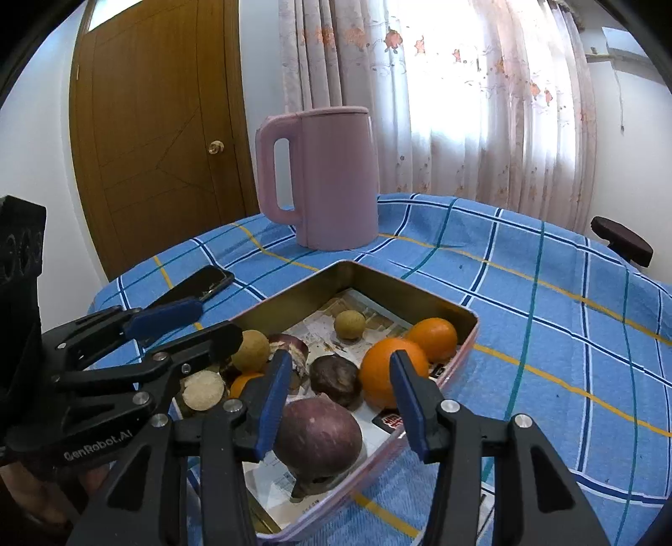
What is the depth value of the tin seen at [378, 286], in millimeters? The depth is 242 mm.
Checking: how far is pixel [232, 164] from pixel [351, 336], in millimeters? Just about 951 mm.
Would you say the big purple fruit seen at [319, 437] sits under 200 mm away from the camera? Yes
